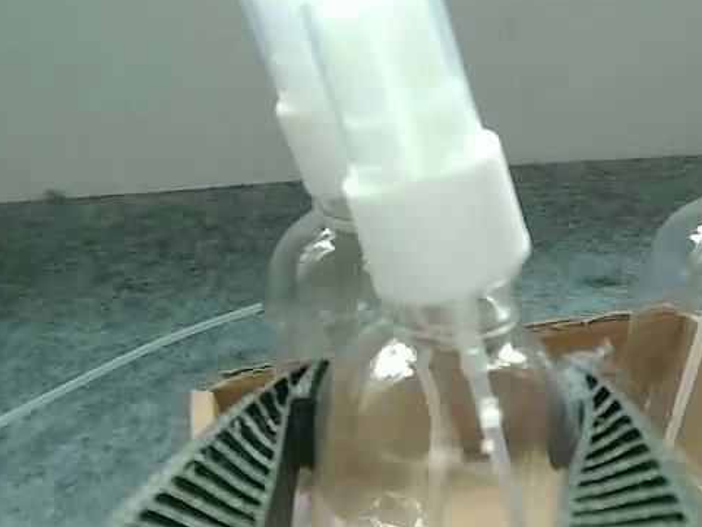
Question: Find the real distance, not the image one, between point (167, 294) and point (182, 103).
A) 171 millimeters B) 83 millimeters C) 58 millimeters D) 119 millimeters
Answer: D

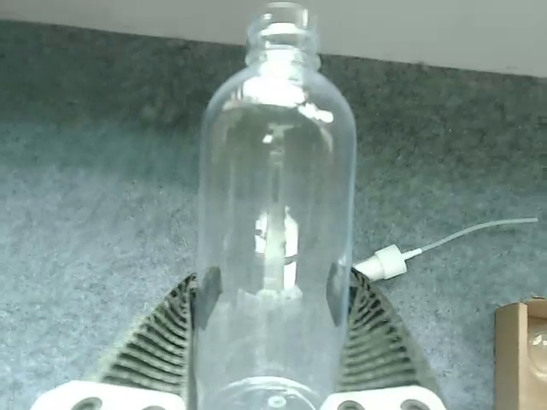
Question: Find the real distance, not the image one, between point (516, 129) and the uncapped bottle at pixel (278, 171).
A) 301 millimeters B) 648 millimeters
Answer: A

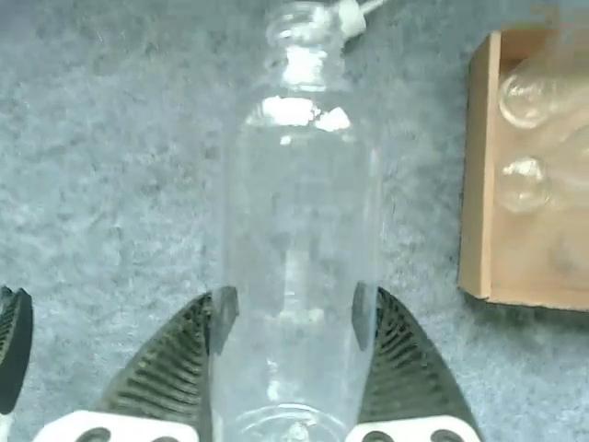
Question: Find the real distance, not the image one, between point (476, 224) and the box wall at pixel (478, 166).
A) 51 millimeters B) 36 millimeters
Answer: B

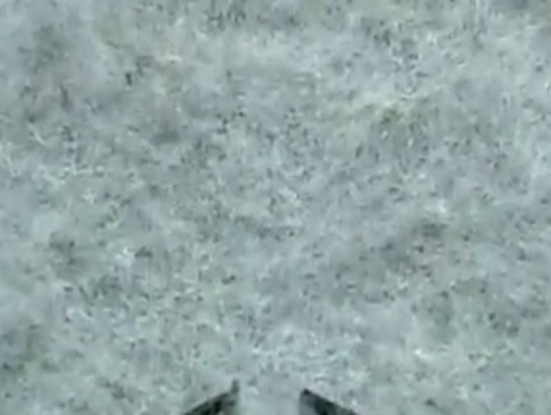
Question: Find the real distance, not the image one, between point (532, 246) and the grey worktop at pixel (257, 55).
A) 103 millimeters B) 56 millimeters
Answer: B

